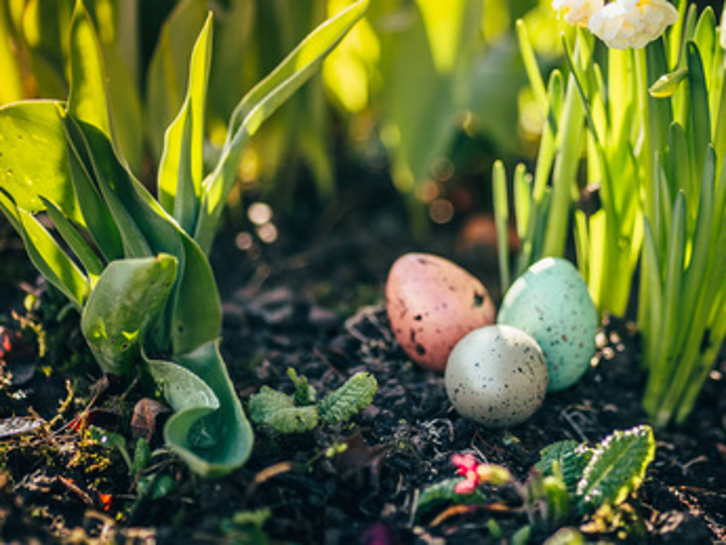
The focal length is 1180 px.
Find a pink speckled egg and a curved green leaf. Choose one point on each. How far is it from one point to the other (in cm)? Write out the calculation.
Pink speckled egg: at (434, 306), depth: about 50.2 cm
Curved green leaf: at (203, 413), depth: about 41.7 cm
Offset across the image: about 8.8 cm
Depth offset = 50.2 - 41.7 = 8.5 cm
Straight-line distance = sqrt(offset across the image^2 + depth offset^2) = sqrt(8.8^2 + 8.5^2) = 12.2 cm
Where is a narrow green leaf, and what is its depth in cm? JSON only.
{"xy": [266, 108], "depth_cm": 46.8}
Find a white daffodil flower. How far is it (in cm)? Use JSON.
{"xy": [634, 19], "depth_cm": 42.2}
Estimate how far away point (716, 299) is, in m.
0.51
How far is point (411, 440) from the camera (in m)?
0.47
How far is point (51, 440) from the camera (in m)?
0.46
